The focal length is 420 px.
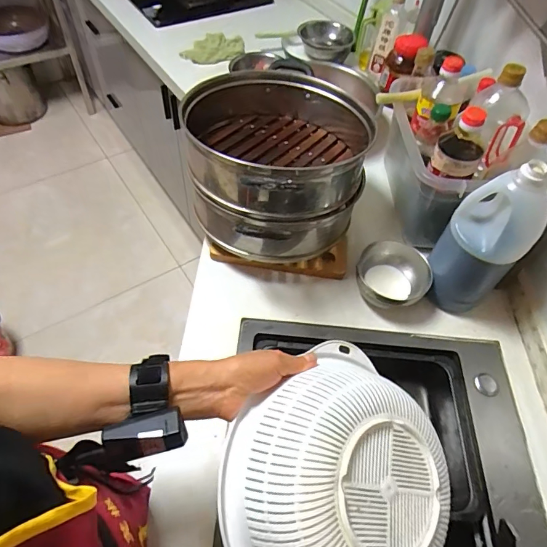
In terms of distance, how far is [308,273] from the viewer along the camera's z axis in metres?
0.764

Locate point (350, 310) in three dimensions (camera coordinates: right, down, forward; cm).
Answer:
(13.5, 6.4, 73.1)

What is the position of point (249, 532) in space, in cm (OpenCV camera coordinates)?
(-2.2, 24.5, 39.5)

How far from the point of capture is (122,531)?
15.54 inches

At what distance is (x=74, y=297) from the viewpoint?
162.6 cm

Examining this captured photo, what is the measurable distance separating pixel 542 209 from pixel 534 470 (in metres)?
0.369

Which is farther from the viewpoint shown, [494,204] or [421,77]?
[421,77]

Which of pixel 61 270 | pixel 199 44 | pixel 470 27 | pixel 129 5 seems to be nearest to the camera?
pixel 470 27

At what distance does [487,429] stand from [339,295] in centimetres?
31.1

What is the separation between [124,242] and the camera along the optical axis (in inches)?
70.15

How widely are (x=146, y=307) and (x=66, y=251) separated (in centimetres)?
49.8

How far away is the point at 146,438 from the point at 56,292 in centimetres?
150.8

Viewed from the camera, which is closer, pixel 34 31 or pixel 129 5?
pixel 129 5

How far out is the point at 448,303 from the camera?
28.50 inches

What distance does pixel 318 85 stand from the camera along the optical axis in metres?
0.780

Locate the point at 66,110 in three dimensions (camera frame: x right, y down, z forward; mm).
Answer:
(-1061, -834, 2139)

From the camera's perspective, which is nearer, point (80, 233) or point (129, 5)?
point (129, 5)

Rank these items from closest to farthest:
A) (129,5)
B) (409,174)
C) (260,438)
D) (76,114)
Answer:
(260,438) → (409,174) → (129,5) → (76,114)

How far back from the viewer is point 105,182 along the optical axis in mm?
1835

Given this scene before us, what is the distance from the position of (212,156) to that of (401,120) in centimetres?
36.5

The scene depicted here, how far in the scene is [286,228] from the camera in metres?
0.659

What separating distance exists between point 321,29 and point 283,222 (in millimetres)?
753

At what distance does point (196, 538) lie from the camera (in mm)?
528
